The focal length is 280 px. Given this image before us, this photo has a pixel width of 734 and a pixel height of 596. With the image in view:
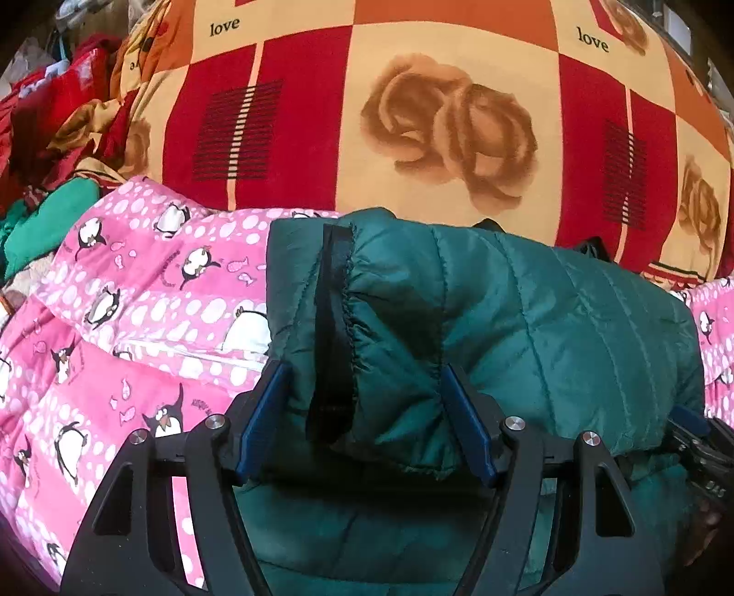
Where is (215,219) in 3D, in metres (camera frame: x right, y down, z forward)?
(-0.164, -0.090, 0.274)

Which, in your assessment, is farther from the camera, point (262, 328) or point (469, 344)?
point (262, 328)

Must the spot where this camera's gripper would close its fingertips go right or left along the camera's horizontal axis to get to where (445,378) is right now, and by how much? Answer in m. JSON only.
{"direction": "right", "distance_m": 0.032}

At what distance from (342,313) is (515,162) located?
0.28 meters

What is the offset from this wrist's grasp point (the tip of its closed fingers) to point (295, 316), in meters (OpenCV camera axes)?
(-0.034, -0.027, 0.008)

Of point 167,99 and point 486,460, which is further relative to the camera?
point 167,99

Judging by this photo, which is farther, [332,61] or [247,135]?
[247,135]

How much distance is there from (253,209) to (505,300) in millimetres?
269

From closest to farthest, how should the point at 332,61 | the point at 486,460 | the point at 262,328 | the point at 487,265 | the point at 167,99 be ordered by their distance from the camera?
the point at 486,460
the point at 487,265
the point at 262,328
the point at 332,61
the point at 167,99

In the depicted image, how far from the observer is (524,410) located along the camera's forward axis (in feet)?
0.33

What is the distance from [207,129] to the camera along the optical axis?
0.936 feet

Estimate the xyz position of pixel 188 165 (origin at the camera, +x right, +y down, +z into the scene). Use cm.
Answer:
(-23.8, -18.3, 29.9)

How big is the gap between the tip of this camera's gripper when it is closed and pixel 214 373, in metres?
0.10

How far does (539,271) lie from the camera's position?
14.6cm

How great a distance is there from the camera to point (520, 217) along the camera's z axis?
27.3 cm

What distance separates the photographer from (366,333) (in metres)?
0.11

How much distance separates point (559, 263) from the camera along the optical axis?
0.15 meters

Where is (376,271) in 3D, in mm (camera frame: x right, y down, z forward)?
(5, -12, 115)

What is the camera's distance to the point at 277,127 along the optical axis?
0.916 feet

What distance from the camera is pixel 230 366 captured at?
168 millimetres

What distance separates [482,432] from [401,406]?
0.04m

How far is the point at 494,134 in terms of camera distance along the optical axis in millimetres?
246

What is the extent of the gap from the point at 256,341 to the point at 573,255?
0.770ft

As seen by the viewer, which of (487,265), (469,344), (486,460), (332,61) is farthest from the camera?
(332,61)

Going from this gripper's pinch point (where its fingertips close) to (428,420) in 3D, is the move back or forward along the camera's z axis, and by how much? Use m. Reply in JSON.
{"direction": "back", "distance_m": 0.029}

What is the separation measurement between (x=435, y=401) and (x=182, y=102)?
476 millimetres

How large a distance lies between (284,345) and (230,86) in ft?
1.21
